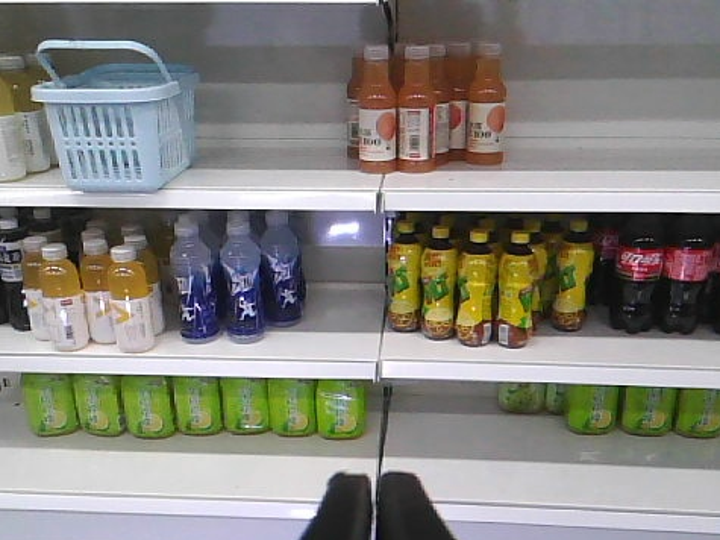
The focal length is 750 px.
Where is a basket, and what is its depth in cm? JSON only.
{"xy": [109, 123], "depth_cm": 110.5}
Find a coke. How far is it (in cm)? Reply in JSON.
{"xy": [685, 276], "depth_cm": 132.1}
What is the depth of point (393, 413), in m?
1.61
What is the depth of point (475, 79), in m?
1.28
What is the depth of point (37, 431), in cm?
154.7
